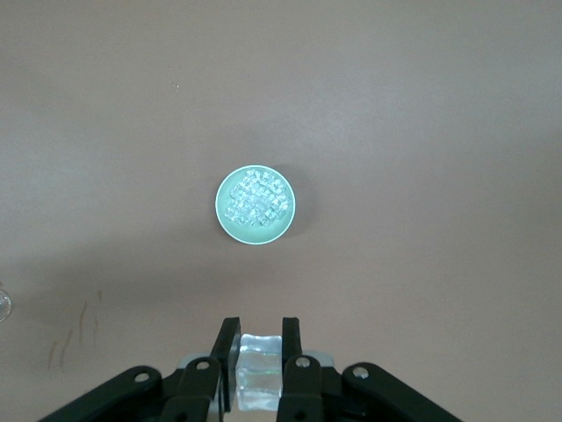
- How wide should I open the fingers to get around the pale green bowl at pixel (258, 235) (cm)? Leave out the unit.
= 13.7
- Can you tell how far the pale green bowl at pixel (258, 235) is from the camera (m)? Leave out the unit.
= 0.602
